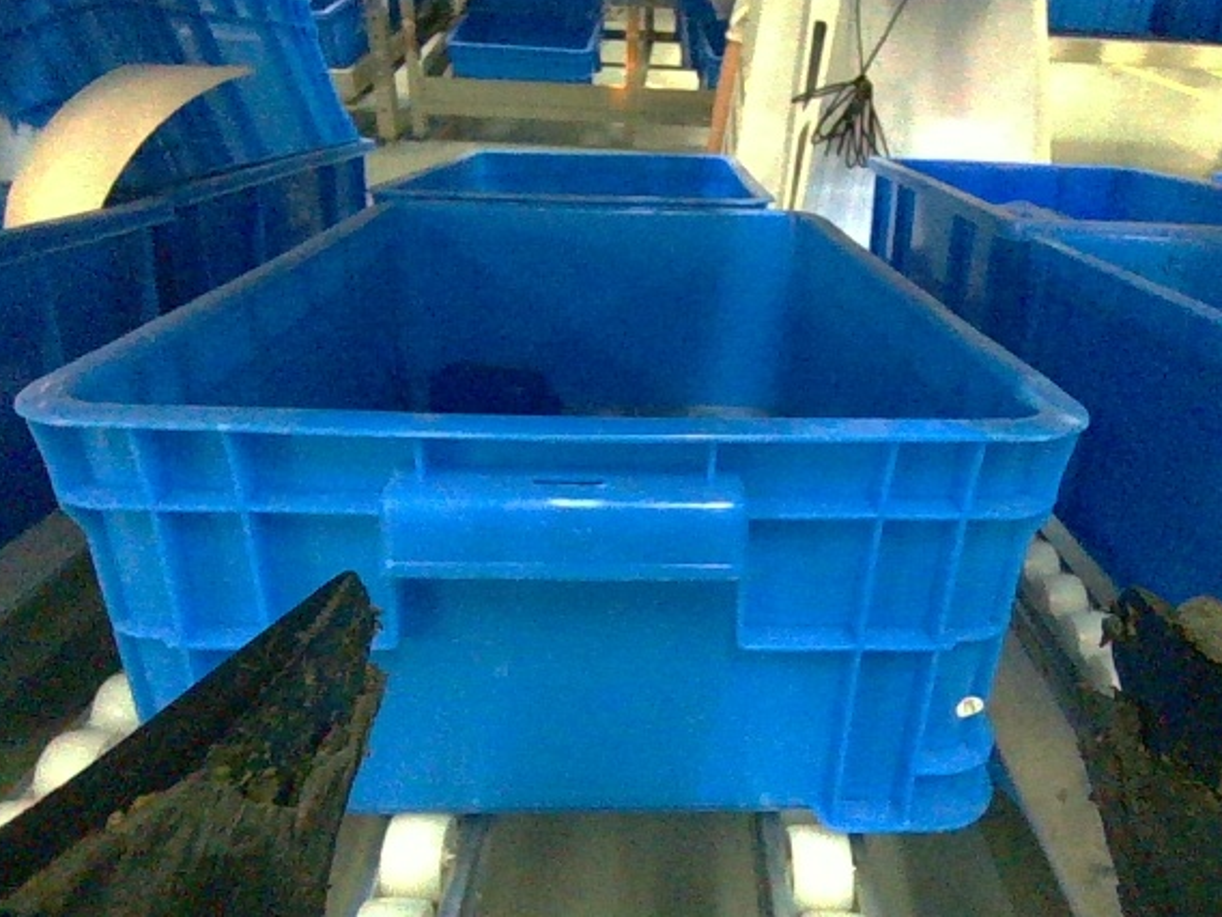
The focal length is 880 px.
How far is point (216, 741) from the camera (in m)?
0.07
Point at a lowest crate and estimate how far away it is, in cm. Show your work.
Pixel: (708, 571)
Edges: (60, 491), (1036, 529)
Span in pixels = sqrt((1036 - 60)**2 + (529 - 491)**2) = 977 px
Actual span ~ 29.4 cm
Depth = focal length * actual span / span in pixels = 880 * 29.4 / 977 = 26.5 cm
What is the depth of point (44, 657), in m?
0.41
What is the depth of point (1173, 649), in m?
0.09
